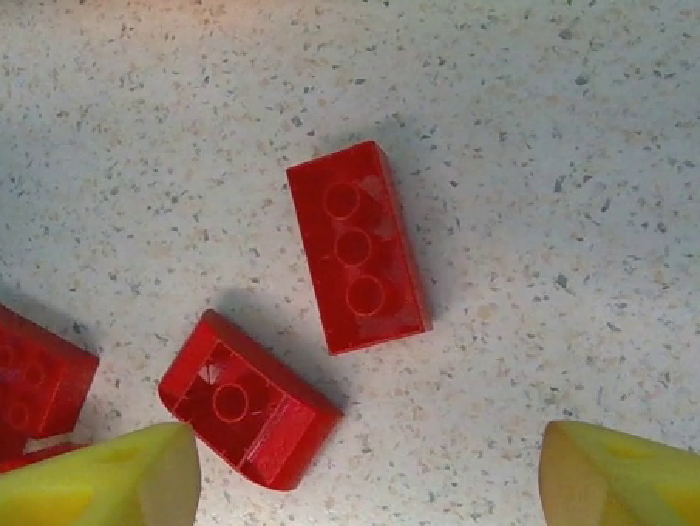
In image terms, the vertical direction the curved red lego at pixel <249, 401> must move to reach the long red lego at pixel <357, 246> is up.
from the camera's view, the long red lego at pixel <357, 246> is, relative to the curved red lego at pixel <249, 401>, on the right.
